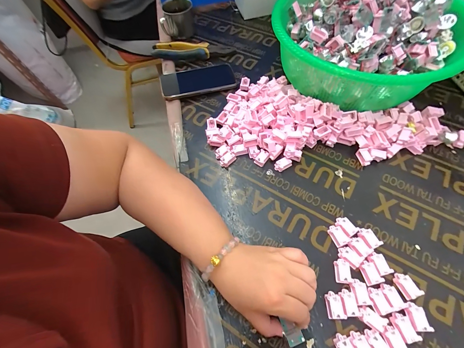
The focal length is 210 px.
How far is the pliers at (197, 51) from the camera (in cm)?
51.3
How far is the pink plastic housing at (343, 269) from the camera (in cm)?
29.0
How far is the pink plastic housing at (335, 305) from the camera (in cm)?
27.2
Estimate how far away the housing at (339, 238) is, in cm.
31.3
